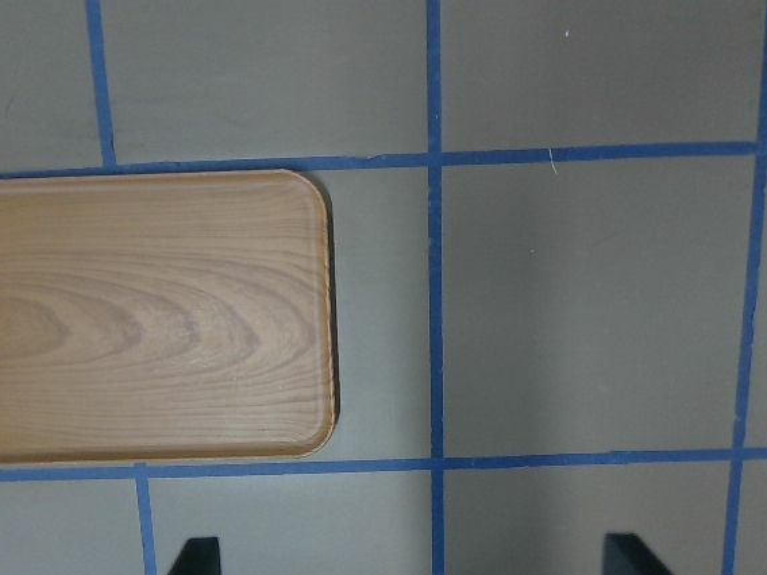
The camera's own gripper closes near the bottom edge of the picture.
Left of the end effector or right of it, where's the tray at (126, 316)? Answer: Left.
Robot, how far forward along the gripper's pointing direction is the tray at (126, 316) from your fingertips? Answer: 332 millimetres.
